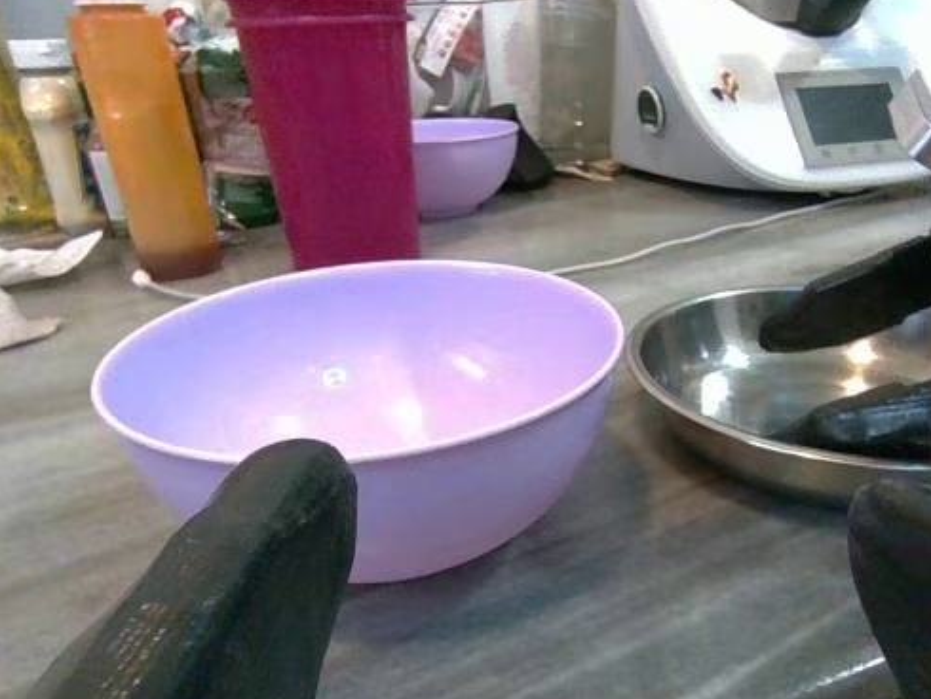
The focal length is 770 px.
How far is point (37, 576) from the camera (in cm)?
22.6
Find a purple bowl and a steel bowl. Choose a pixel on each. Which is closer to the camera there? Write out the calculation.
Purple bowl: at (363, 399), depth ≈ 26.9 cm
Steel bowl: at (734, 380), depth ≈ 30.2 cm
Comparison: 26.9 < 30.2
Closer to the camera: purple bowl
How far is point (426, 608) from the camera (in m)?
0.209
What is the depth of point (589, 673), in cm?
18.8
